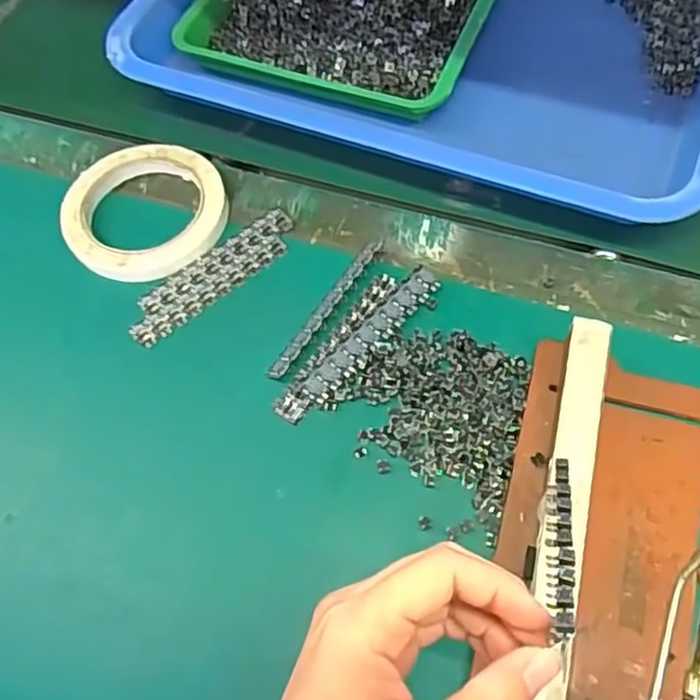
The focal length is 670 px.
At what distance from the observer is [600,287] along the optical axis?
0.406m

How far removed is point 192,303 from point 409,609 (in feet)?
0.891

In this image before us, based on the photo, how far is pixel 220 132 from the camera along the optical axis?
506 mm

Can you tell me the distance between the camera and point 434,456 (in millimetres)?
361

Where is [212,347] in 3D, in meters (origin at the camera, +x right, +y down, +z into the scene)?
(-0.080, 0.000, 0.413)

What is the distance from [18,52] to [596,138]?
18.14 inches

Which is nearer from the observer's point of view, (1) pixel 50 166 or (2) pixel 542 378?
(2) pixel 542 378

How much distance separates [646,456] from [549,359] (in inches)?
2.94

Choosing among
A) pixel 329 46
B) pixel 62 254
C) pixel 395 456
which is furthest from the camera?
pixel 329 46

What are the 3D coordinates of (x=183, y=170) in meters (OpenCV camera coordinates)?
(-0.110, -0.121, 0.475)

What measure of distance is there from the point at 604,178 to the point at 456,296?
15.0 centimetres

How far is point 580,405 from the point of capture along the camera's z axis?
1.089 feet

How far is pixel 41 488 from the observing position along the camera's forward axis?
0.389 m

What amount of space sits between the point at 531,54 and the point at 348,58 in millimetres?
139

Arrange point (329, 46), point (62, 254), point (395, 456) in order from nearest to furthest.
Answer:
point (395, 456)
point (62, 254)
point (329, 46)

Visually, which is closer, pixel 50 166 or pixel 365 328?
pixel 365 328

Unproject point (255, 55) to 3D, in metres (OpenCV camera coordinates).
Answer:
(-0.068, -0.224, 0.530)

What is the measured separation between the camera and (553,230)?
445 mm

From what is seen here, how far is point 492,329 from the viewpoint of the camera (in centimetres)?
39.6

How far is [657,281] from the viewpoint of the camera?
404 millimetres

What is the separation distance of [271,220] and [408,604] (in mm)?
301

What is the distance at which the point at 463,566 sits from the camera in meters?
0.216

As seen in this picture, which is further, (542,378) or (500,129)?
(500,129)
